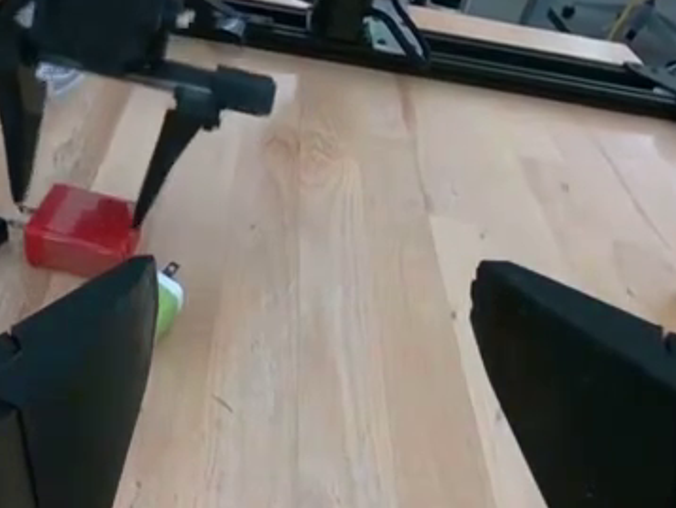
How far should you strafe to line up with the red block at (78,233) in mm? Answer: 107 millimeters to the left.
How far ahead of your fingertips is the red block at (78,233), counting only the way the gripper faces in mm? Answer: Around 206 millimeters.
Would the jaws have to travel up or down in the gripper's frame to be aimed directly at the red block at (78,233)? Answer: Down.
